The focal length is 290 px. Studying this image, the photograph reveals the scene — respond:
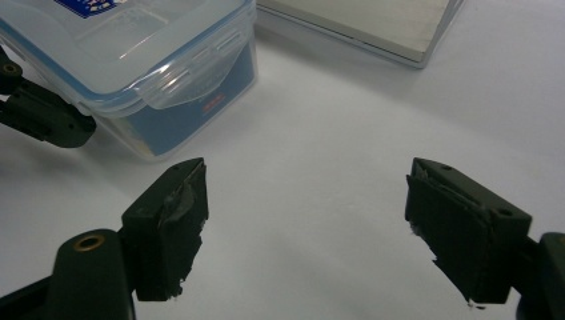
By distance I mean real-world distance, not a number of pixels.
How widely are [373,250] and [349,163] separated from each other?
2.35 inches

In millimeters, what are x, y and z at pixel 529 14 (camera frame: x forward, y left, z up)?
(277, -238, 140)

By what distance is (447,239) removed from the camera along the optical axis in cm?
7.9

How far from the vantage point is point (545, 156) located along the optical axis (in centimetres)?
19.9

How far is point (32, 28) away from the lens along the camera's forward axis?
17.5cm

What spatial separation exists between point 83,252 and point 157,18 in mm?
158

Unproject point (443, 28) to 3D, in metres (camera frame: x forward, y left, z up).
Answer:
(0.228, -0.128, 0.104)

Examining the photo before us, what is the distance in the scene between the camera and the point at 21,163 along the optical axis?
8.19 inches

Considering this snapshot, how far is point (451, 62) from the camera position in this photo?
0.249m

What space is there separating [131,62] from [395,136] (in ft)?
0.581

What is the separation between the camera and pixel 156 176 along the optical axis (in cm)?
20.1

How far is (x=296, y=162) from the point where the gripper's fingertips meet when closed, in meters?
0.091

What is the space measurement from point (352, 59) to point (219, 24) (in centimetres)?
13.0

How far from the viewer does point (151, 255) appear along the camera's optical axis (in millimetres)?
67

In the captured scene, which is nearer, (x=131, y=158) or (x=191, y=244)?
(x=191, y=244)

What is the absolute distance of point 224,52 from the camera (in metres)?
0.180

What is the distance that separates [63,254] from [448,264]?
94 mm

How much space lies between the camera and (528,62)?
246 mm

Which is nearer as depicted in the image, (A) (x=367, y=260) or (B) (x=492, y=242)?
(B) (x=492, y=242)

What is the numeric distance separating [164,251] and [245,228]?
0.114 metres

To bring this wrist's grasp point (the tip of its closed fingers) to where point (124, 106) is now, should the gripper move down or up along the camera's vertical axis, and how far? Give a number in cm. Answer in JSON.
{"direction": "up", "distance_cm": 3.4}

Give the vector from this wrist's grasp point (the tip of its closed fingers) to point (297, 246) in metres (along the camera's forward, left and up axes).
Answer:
(0.061, -0.001, -0.045)

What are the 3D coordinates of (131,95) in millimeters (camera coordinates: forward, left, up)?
(147, 77, 33)

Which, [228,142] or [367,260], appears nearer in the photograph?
[367,260]

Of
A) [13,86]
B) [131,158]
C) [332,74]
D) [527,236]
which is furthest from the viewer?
[332,74]

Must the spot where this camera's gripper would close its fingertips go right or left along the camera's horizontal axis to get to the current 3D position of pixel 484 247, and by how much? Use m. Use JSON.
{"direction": "right", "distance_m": 0.038}

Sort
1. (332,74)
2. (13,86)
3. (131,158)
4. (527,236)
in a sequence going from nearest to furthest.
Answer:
(527,236) → (13,86) → (131,158) → (332,74)
